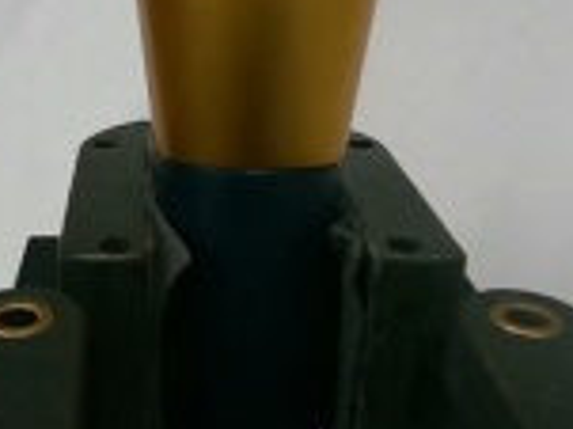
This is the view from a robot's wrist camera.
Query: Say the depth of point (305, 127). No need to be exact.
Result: 8 cm or so.
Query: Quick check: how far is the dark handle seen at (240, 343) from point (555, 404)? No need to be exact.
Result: Around 3 cm.
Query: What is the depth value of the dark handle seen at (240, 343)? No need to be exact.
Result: It's about 9 cm away.
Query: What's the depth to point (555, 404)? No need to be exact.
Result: The camera is 7 cm from point (555, 404).
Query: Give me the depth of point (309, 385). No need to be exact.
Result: The camera is 9 cm from point (309, 385).
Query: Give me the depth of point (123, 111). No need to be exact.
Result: Somewhere near 20 cm.
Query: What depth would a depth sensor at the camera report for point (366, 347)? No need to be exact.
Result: About 8 cm.
